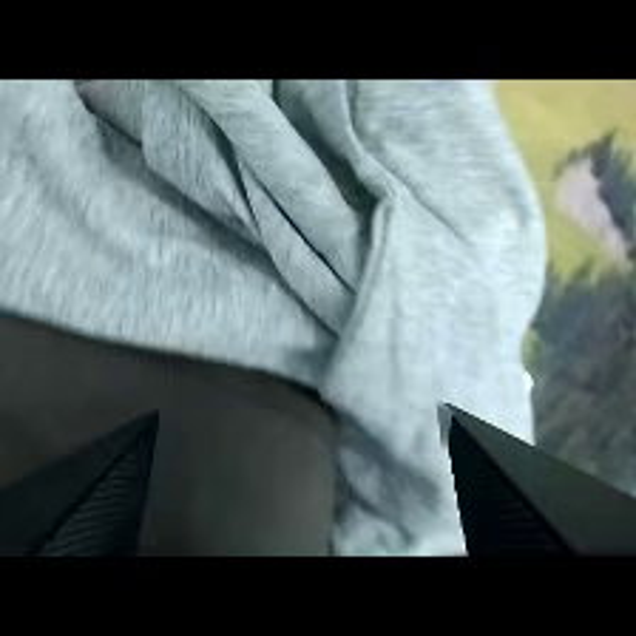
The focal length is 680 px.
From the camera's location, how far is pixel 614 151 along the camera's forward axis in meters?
0.315

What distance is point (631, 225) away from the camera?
0.319 metres

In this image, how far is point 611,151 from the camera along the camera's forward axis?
314mm

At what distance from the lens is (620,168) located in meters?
0.317

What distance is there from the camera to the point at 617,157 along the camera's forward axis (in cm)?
31.6
